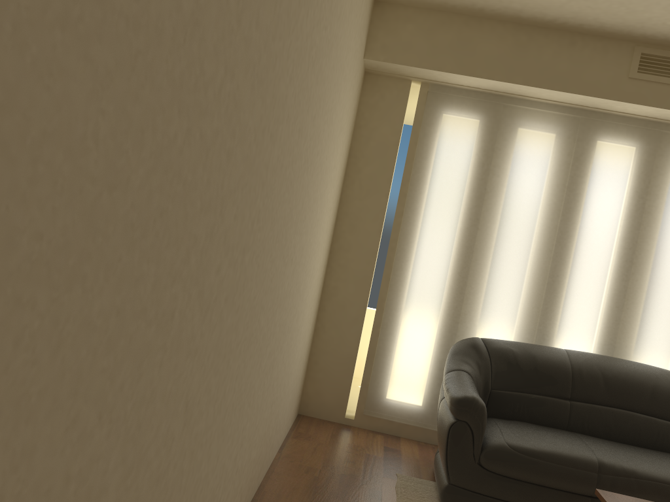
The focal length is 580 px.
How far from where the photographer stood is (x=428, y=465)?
384 cm

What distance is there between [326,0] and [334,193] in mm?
1721

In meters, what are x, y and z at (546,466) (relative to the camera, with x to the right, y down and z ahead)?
(1.15, 1.17, 3.16)

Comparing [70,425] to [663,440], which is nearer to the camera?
[70,425]

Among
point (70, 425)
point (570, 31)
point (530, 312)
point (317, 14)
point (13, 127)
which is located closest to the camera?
point (13, 127)

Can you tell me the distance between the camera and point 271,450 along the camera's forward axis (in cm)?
326

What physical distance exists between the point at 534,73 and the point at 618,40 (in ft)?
1.88

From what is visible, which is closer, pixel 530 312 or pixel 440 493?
pixel 440 493

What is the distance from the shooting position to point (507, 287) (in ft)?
13.7

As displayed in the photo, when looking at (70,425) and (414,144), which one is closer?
(70,425)

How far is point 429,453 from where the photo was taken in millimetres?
4068

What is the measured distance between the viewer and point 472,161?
4.19 metres

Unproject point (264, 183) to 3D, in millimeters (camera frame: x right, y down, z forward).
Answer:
(-224, -214, 1834)

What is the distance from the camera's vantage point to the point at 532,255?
416 cm

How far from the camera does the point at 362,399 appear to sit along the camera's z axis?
431 centimetres

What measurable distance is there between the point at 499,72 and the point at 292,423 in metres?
2.79

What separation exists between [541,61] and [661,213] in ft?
4.52

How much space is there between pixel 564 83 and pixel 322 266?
2025 millimetres

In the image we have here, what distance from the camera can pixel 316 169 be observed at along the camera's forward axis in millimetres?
2861

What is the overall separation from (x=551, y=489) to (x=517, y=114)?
8.19 feet

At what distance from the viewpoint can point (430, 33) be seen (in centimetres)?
393

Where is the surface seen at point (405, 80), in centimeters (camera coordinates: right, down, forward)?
(52, -125, 425)

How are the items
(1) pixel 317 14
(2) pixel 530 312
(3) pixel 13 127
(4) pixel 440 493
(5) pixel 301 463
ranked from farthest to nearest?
(2) pixel 530 312 > (5) pixel 301 463 > (4) pixel 440 493 > (1) pixel 317 14 > (3) pixel 13 127
